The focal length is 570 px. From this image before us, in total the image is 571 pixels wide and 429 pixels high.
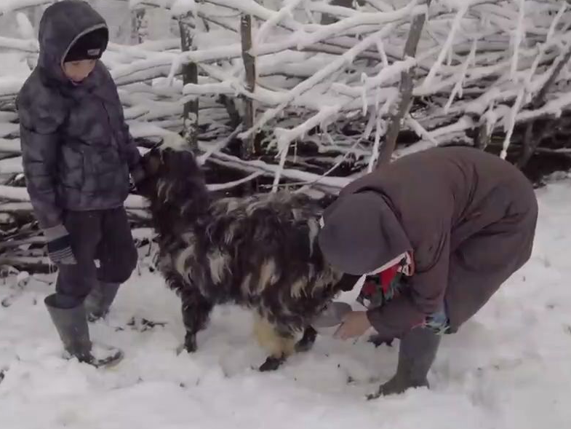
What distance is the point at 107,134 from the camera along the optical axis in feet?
9.32

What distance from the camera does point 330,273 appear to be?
288cm

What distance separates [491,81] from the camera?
460cm

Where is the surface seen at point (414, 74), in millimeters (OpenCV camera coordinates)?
(864, -939, 3918)

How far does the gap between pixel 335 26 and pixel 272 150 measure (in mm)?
1166

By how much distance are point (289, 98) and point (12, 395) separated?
2.25 meters

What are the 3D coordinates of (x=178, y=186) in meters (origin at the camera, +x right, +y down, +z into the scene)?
(-0.57, -0.15, 3.03)

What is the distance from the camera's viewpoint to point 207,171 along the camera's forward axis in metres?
4.27

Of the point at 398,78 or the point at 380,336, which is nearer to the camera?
the point at 380,336

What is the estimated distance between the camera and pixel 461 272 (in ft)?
8.48

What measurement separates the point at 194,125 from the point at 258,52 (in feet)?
2.37

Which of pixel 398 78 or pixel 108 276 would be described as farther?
pixel 398 78

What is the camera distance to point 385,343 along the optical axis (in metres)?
3.38

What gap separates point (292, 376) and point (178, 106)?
204cm

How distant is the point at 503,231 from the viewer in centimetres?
253

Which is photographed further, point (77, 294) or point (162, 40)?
point (162, 40)

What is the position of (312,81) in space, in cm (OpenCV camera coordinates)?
(16, -79, 342)

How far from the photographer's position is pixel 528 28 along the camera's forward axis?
435 cm

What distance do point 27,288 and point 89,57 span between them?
2086mm

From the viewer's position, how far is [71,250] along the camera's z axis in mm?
2819

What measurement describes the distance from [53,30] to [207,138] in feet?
6.21
